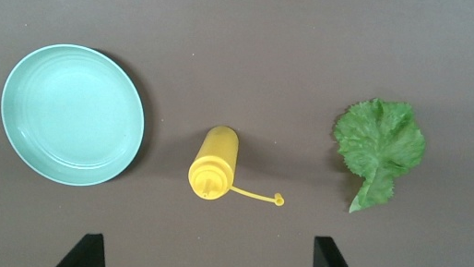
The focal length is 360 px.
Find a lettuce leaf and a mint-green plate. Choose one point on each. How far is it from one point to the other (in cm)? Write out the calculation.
Lettuce leaf: at (382, 142), depth ≈ 48.7 cm
Mint-green plate: at (72, 108), depth ≈ 50.3 cm
Offset in the image plane ≈ 43.4 cm
Depth offset = 50.3 - 48.7 = 1.6 cm
Distance = sqrt(offset in the image plane^2 + depth offset^2) = sqrt(43.4^2 + 1.6^2) = 43.4 cm
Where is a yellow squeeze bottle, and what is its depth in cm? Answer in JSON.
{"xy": [211, 173], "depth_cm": 36.1}
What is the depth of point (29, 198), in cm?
54.3
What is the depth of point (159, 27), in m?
0.477
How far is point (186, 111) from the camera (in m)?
0.501
